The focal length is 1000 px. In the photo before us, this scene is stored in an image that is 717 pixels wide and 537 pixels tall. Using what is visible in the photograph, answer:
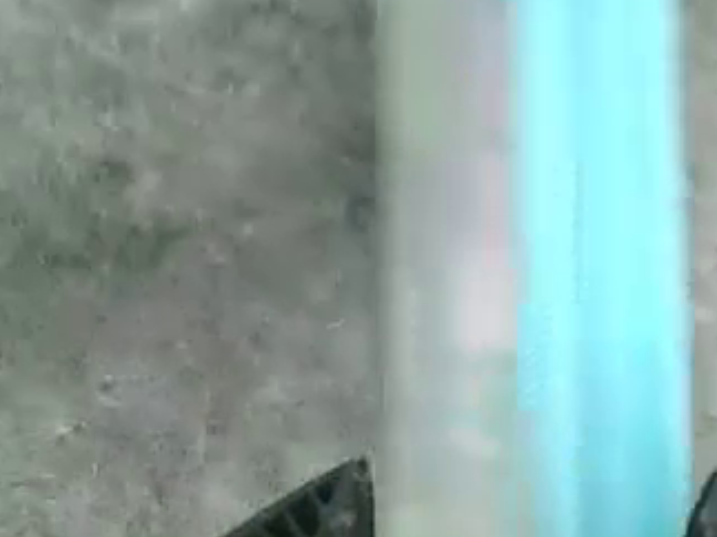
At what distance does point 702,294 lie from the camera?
263mm

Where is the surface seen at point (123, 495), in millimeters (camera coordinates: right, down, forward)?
(-51, 50, 222)

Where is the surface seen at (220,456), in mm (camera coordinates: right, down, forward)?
(-31, 42, 228)

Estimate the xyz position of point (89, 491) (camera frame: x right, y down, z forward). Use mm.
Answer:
(-58, 48, 221)

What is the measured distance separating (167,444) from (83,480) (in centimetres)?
1.9

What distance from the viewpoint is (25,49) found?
9.26 inches

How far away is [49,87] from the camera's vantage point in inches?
9.24

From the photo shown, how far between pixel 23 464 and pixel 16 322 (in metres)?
0.03

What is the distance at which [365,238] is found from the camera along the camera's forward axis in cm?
24.5

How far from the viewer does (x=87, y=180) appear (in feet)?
0.76

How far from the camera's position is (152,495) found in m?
0.22

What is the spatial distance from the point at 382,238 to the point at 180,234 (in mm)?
47

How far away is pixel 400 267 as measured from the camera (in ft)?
0.80

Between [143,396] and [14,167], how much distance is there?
0.186 feet

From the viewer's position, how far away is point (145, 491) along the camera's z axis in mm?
223

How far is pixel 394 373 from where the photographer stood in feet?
0.79

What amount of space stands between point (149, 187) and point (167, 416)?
0.05 m
